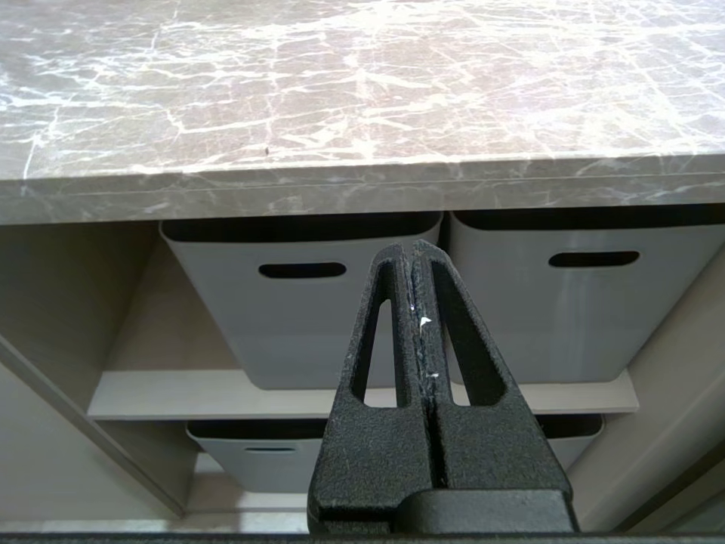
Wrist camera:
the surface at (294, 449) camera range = 73.5 centimetres
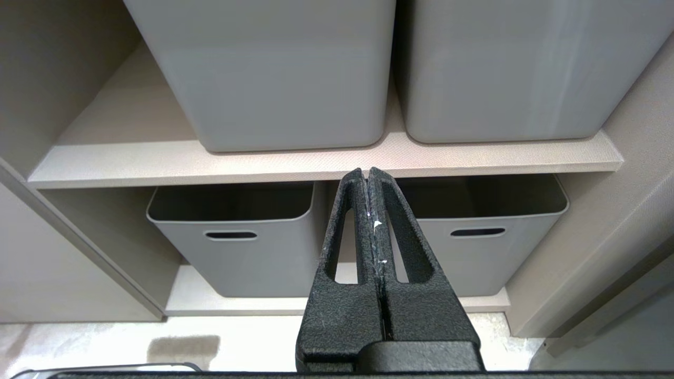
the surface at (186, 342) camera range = 71.3 centimetres
